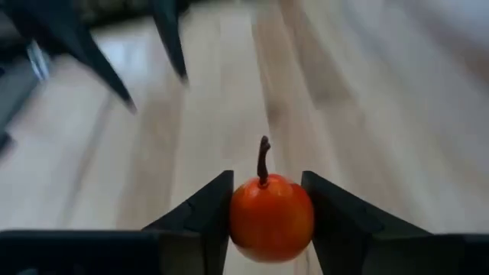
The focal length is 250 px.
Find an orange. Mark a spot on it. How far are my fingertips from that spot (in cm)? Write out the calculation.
Where the fingertips would meet: at (270, 181), depth ≈ 10.9 cm
Orange: at (272, 216), depth ≈ 7.7 cm
Forward = object depth - fingertip depth = 7.7 - 10.9 = -3.2 cm
Right of the fingertips ≈ -0.3 cm
Down from the fingertips ≈ 0.5 cm
Distance = √(forward² + right² + down²) = √((-3.2)² + (-0.3)² + 0.5²) = 3.3 cm
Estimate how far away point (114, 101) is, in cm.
29.1
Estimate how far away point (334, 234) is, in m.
0.075
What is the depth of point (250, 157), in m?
0.202
